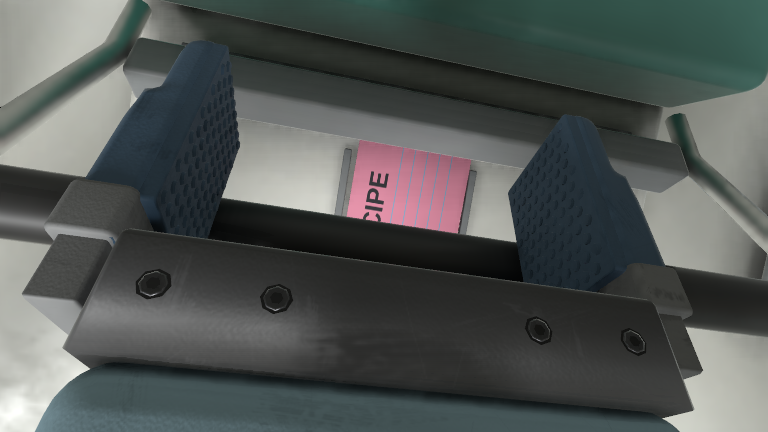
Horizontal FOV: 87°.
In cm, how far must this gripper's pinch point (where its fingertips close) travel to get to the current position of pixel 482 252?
4.9

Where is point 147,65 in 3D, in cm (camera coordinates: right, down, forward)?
(-11.7, -7.5, 20.3)

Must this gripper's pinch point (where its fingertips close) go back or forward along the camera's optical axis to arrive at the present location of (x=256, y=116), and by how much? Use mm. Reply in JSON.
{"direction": "forward", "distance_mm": 95}

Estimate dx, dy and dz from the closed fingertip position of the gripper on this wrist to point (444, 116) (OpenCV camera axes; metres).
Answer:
(0.031, -0.028, 0.098)

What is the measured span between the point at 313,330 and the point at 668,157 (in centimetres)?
26.6

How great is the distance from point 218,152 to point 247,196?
6.14 inches

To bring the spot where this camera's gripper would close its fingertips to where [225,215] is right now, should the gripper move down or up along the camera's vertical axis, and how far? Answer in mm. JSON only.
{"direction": "down", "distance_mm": 27}

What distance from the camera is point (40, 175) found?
0.119m

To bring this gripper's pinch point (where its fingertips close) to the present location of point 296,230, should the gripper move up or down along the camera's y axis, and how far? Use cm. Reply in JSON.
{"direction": "down", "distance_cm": 3.1}

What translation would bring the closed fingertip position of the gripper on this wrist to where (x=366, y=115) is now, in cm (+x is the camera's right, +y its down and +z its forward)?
(-1.2, -2.7, 8.9)

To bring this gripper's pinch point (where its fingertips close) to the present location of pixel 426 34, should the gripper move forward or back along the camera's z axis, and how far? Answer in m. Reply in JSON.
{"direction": "forward", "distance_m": 0.095}

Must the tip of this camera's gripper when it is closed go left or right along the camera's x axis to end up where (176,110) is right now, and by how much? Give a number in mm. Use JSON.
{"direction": "left", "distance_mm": 47}

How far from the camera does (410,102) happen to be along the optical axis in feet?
0.743

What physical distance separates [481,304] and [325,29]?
21.8 cm

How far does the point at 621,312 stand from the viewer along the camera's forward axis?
7.4cm

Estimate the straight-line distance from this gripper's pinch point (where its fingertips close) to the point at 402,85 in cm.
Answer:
15.1

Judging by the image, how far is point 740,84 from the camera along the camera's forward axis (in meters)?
0.227

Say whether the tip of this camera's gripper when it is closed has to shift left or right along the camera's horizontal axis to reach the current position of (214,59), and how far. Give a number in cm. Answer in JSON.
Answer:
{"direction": "left", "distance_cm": 4.5}

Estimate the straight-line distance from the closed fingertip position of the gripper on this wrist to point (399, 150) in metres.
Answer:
0.141

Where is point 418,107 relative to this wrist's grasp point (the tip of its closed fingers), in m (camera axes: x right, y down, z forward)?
(0.017, -0.033, 0.097)
